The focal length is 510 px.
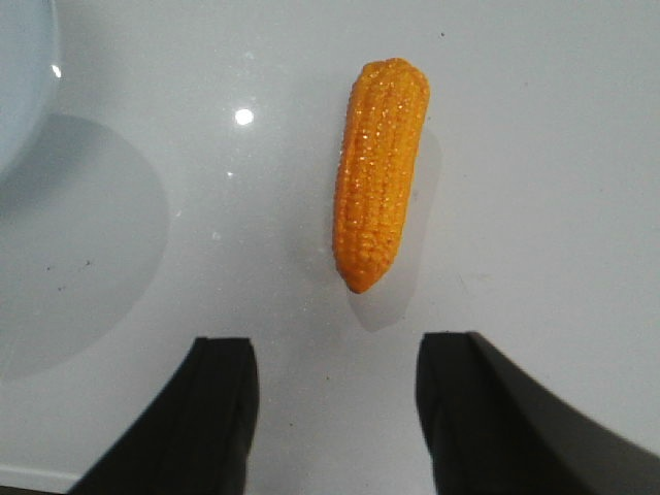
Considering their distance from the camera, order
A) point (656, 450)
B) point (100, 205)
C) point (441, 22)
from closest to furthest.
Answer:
1. point (656, 450)
2. point (100, 205)
3. point (441, 22)

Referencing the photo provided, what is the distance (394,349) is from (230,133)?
170mm

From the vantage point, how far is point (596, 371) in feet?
0.90

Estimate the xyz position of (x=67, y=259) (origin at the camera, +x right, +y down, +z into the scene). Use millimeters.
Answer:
(-156, 14, 307)

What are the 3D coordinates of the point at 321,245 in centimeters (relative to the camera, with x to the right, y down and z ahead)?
(-0.3, 0.6, 30.3)

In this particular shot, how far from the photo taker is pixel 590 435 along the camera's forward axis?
7.1 cm

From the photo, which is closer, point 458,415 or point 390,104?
point 458,415

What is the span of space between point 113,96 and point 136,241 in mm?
106

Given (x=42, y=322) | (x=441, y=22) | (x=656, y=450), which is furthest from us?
(x=441, y=22)

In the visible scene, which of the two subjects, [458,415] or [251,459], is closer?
[458,415]

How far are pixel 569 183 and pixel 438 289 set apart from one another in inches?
4.11

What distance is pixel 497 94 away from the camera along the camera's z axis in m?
0.33

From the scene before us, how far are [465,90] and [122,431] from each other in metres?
0.29

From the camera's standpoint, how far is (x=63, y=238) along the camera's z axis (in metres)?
0.31

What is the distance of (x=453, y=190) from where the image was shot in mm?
310

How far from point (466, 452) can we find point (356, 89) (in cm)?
24.3

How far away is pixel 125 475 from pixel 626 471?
66 millimetres

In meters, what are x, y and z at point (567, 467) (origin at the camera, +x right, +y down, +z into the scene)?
(0.031, 0.029, 0.065)

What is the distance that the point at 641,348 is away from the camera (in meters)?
0.28

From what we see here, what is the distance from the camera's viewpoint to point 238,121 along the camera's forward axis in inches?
13.06

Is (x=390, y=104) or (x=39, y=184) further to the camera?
(x=39, y=184)

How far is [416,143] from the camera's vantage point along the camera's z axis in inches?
11.21

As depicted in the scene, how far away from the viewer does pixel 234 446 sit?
0.08 m
